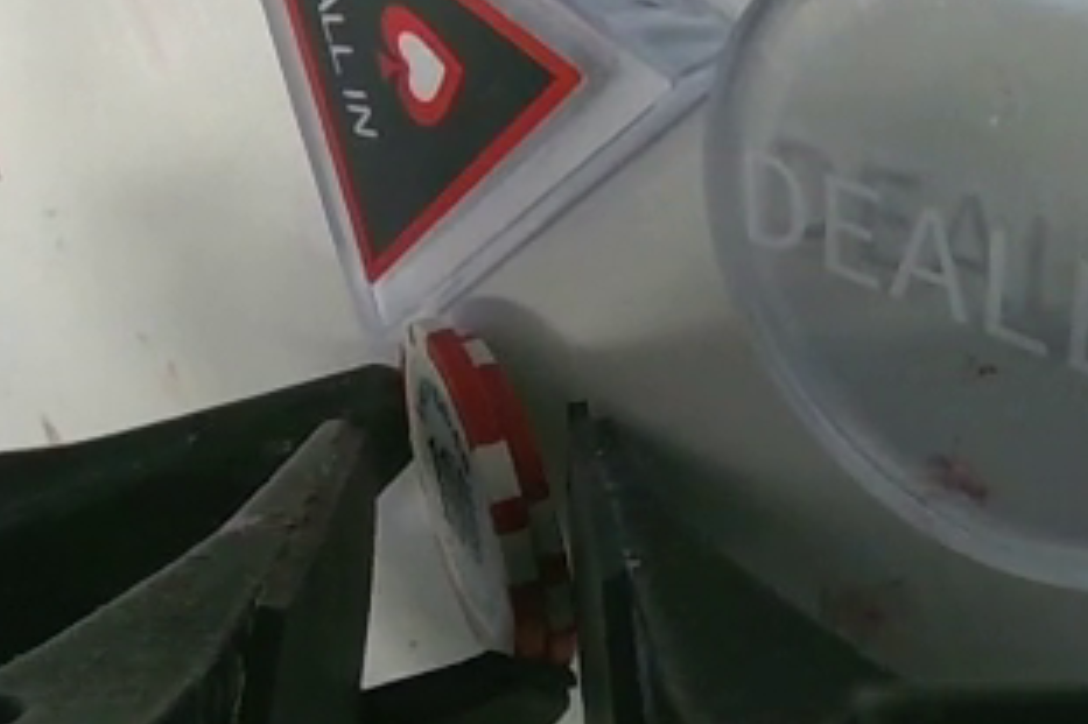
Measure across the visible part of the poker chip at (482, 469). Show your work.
Actual size: about 3.7 cm
Endpoints: (442, 323), (534, 660)
Size in the image = sqrt((534 - 442)^2 + (660 - 323)^2) = 349 px
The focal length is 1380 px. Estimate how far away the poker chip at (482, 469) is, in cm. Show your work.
Depth = focal length * actual size / size in the image = 1380 * 3.7 / 349 = 14.6 cm
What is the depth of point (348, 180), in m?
0.151
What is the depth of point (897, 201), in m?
0.100
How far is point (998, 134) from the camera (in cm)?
9.1
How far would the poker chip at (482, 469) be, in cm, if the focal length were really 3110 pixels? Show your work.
Depth = focal length * actual size / size in the image = 3110 * 3.7 / 349 = 33.0 cm
